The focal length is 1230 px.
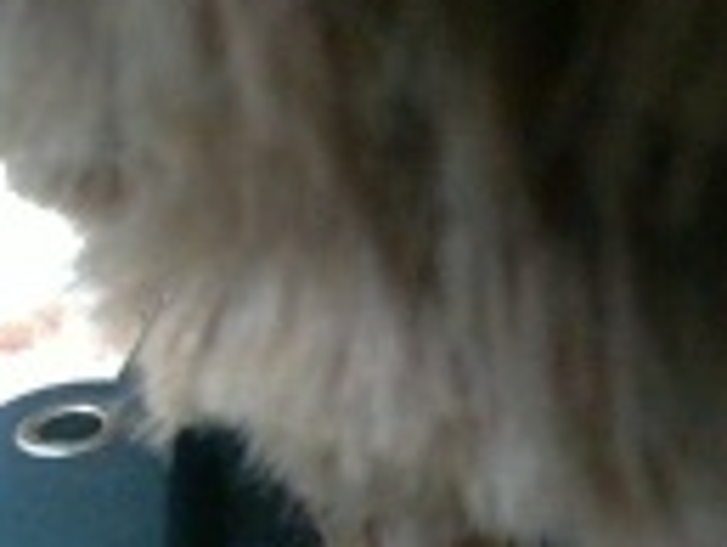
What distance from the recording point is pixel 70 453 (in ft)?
0.26

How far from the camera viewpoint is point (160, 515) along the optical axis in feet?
0.23

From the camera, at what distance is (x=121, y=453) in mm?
77

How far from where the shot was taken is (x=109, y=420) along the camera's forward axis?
3.19 inches
